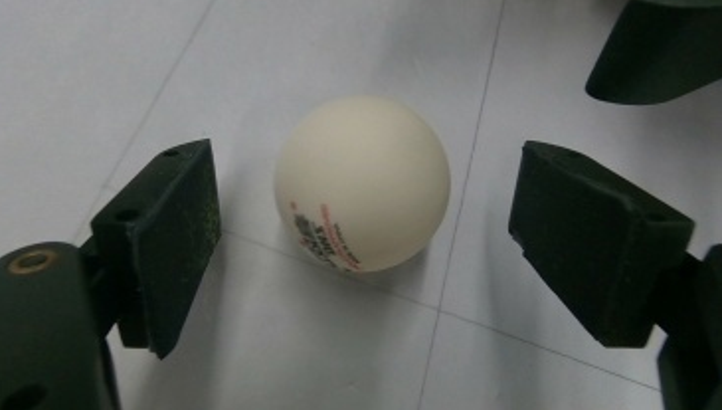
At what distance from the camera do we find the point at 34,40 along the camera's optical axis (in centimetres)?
11.3

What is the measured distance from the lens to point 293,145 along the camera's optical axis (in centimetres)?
8.9

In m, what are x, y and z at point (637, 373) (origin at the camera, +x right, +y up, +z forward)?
(0.078, -0.048, 0.125)

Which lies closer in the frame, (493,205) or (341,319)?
(341,319)

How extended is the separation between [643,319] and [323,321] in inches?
2.64

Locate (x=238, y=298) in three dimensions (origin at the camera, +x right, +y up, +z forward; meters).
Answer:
(-0.030, -0.023, 0.104)

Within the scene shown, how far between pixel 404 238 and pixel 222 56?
0.082m

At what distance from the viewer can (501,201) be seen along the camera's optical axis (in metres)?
0.134

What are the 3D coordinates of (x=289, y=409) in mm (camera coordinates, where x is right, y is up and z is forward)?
(-17, -47, 98)

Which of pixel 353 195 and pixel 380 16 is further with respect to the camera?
pixel 380 16

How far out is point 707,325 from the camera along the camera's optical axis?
0.212 feet

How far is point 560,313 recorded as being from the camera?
12.5 cm

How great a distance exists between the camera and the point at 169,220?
0.075 m

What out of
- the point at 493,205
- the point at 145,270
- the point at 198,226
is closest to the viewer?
the point at 145,270

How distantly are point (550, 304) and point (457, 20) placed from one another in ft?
0.334

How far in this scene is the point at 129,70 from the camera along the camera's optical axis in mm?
117

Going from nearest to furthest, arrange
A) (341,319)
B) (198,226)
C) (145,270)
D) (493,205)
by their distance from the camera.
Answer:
(145,270), (198,226), (341,319), (493,205)

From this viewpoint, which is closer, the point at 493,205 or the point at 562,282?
the point at 562,282

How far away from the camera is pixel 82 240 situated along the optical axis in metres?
0.099

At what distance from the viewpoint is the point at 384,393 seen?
0.345ft

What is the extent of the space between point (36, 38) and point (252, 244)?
3.30 inches

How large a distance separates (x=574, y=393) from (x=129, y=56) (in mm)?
155

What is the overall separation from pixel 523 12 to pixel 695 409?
0.478 feet
